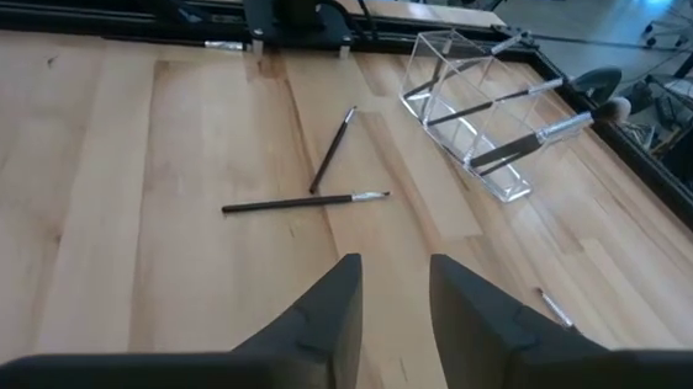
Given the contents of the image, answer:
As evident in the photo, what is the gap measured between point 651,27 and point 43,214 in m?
4.857

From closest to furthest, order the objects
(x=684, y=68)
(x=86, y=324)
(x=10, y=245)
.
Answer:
(x=86, y=324), (x=10, y=245), (x=684, y=68)

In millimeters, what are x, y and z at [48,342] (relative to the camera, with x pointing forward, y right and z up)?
(228, -167, -84)

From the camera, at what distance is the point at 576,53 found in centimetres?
298.9

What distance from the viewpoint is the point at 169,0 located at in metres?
0.447

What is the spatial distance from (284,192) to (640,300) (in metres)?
0.320

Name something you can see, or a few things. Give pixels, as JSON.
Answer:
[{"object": "clear holder", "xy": [471, 112]}]

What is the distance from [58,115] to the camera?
0.350m

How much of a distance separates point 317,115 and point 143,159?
0.557ft

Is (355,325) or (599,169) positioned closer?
(355,325)

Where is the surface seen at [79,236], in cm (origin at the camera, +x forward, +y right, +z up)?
(27.5, -18.1, -2.9)

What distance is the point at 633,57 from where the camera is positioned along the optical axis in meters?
3.156

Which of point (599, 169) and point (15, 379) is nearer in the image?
point (15, 379)

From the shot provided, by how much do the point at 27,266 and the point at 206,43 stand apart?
308 millimetres

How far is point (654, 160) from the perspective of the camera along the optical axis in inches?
17.76

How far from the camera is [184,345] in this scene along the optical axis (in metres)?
0.240

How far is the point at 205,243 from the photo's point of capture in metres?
0.291

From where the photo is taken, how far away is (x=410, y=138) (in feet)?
1.388
